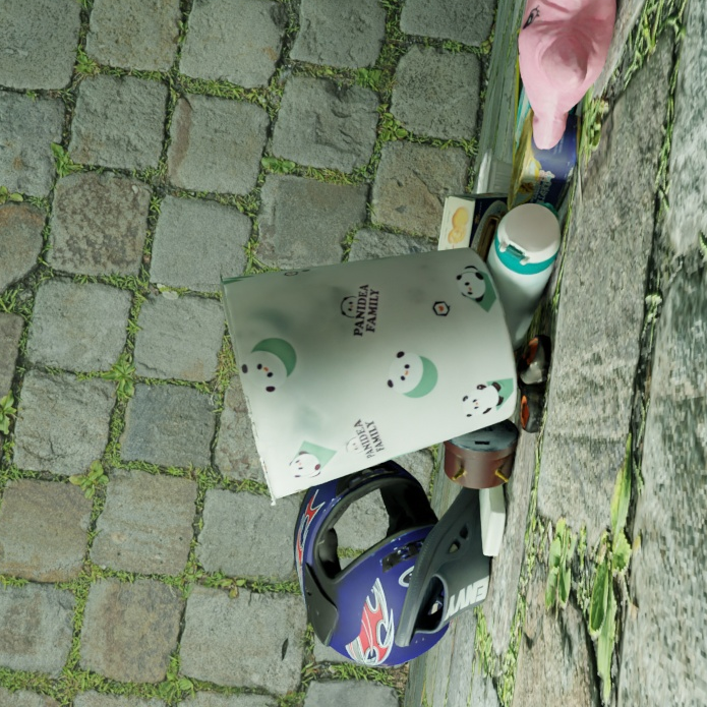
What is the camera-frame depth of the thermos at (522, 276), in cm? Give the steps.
Edges: (555, 214), (512, 345)
Physical size across the view ≈ 14.1 cm
Size in pixels = √((555 − 512)² + (345 − 214)²) = 138 px
Focal length ≈ 930 px
Distance = focal length × physical size / size in pixels = 930 × 14.1 / 138 = 95.0 cm
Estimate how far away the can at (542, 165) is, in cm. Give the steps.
Edges: (569, 113), (554, 210)
Physical size across the view ≈ 9.7 cm
Size in pixels = √((569 − 554)² + (210 − 113)²) = 98 px
Distance = focal length × physical size / size in pixels = 930 × 9.7 / 98 = 92.1 cm
